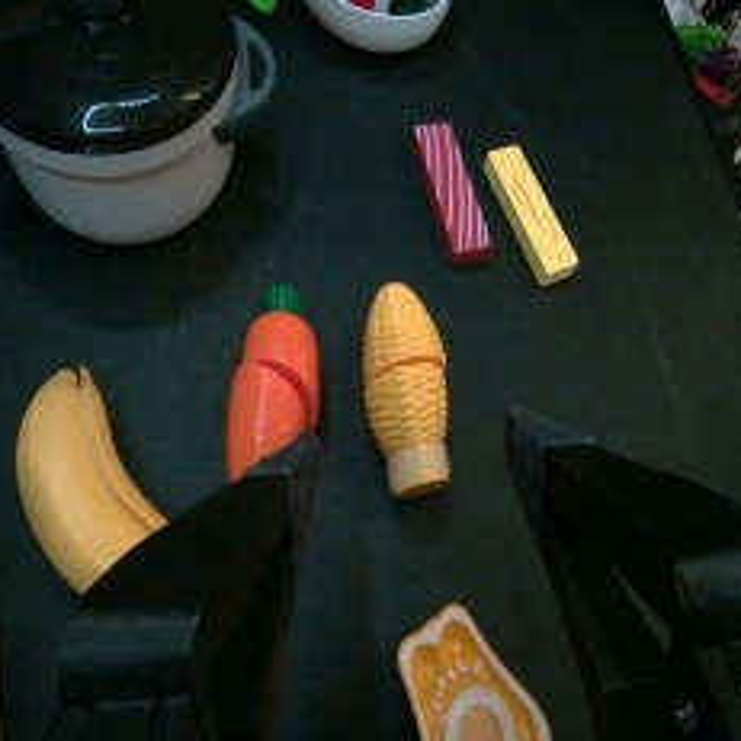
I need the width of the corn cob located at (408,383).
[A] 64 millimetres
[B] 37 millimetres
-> B
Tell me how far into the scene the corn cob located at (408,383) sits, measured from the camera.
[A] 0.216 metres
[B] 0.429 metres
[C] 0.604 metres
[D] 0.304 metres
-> A
